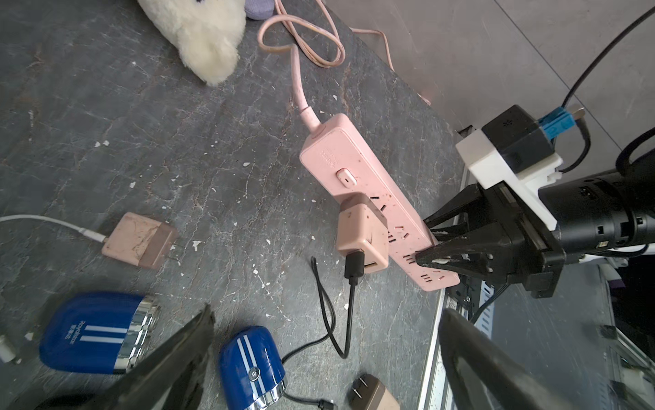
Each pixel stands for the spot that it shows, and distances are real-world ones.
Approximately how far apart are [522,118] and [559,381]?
58.5 cm

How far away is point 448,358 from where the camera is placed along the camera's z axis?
9.0cm

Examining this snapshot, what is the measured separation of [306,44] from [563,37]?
458 mm

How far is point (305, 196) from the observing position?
0.329 metres

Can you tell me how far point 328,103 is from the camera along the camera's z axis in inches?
15.64

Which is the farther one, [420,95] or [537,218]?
[420,95]

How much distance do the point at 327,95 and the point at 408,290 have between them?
0.334 m

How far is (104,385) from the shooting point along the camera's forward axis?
20.3 centimetres

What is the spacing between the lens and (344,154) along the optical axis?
166 millimetres

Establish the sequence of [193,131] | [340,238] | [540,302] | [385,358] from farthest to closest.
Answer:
[540,302], [385,358], [193,131], [340,238]

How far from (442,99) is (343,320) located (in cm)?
54.0

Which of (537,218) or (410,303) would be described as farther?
(410,303)

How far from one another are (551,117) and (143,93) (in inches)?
15.65

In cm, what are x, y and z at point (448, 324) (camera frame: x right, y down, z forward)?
(4.6, 4.2, 8.9)

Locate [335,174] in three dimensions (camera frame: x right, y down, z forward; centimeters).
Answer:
(0.6, -2.3, 17.8)

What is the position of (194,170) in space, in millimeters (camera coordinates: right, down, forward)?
(-161, -40, 277)

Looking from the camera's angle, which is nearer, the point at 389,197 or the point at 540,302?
the point at 389,197

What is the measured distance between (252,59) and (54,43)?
0.722ft

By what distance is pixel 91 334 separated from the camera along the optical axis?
184mm

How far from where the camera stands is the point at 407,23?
19.07 inches

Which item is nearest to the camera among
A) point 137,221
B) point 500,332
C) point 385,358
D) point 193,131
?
point 137,221

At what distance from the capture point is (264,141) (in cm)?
32.6

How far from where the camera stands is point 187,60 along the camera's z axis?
26.6 centimetres
